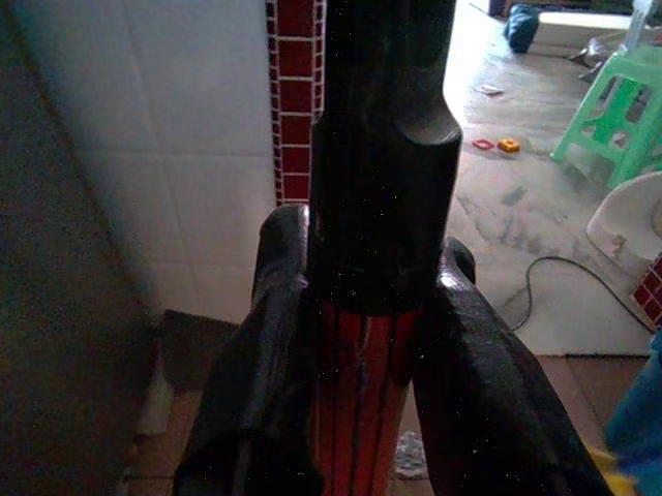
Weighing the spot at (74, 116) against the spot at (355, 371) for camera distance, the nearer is the spot at (355, 371).
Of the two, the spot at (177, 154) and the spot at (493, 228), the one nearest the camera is the spot at (177, 154).
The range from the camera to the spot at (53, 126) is 544 mm.
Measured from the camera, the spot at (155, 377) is 810 mm away.
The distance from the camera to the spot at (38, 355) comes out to 500 mm.
